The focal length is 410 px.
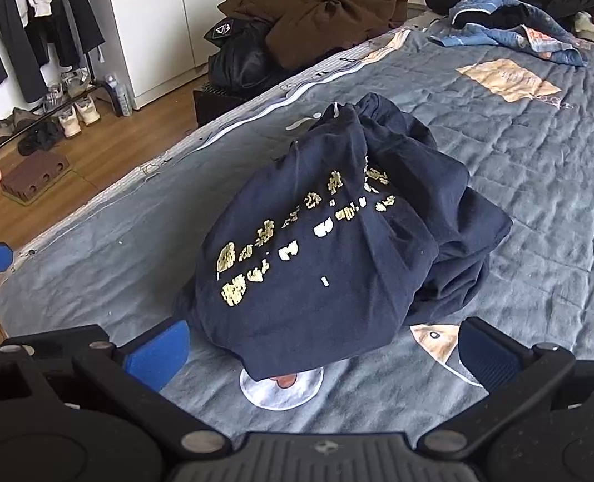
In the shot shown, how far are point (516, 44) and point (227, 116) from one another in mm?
757

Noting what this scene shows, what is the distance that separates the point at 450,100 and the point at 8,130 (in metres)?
1.802

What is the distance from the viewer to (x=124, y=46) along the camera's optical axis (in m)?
1.622

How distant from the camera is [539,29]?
35.81 inches

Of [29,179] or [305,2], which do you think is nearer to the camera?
[305,2]

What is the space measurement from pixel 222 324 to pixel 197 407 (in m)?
0.082

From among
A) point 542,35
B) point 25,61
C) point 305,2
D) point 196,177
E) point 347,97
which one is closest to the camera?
point 196,177

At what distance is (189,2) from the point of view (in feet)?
5.826

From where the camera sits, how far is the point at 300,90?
0.737 meters

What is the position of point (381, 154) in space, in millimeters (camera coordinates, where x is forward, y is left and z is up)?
(395, -83, 84)

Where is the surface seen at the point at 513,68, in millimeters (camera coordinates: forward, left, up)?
(802, -497, 398)

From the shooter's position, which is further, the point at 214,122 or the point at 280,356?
the point at 214,122

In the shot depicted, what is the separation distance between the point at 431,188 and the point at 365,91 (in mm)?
430

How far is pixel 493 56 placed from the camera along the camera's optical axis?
848mm

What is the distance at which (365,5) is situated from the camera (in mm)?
1004

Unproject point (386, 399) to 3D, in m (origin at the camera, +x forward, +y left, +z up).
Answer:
(0.319, -0.072, -0.132)

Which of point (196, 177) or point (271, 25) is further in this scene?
point (271, 25)

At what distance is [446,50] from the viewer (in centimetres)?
88.1

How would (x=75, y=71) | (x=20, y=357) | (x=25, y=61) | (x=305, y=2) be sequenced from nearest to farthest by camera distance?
(x=20, y=357), (x=305, y=2), (x=25, y=61), (x=75, y=71)

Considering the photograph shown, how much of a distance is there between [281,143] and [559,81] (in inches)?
26.16

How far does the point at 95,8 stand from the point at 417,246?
1869mm

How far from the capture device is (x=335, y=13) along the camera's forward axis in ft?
3.276

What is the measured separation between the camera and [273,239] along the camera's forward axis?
338 mm
